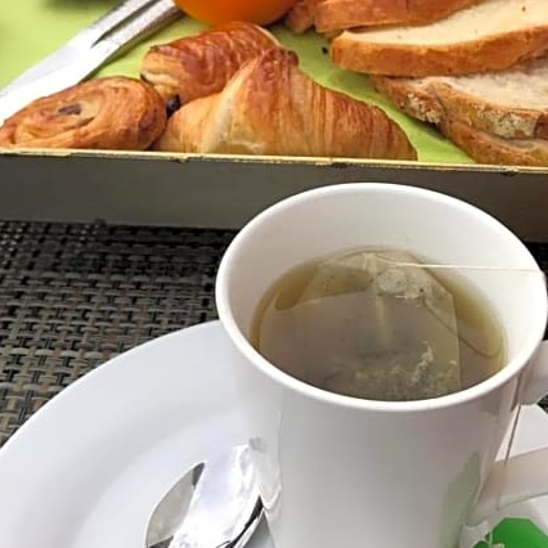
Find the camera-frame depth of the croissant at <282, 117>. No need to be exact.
51 centimetres.
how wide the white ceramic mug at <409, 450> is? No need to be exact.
9 centimetres.
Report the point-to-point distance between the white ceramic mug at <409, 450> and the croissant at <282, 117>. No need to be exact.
17 centimetres.
